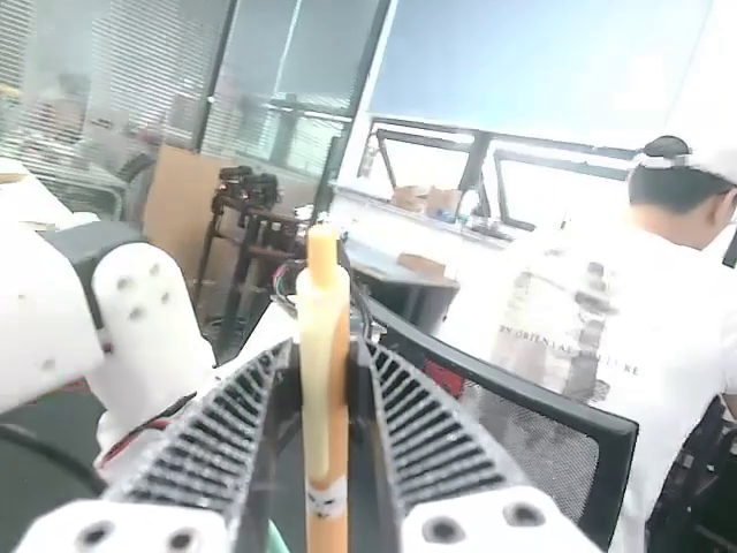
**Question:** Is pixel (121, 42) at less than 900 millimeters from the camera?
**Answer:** No

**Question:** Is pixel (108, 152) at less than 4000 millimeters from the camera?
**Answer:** Yes

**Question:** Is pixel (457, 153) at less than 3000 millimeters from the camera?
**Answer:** Yes

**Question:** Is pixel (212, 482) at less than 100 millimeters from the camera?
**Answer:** Yes

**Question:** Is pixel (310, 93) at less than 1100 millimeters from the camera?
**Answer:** No

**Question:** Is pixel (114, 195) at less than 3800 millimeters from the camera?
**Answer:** Yes

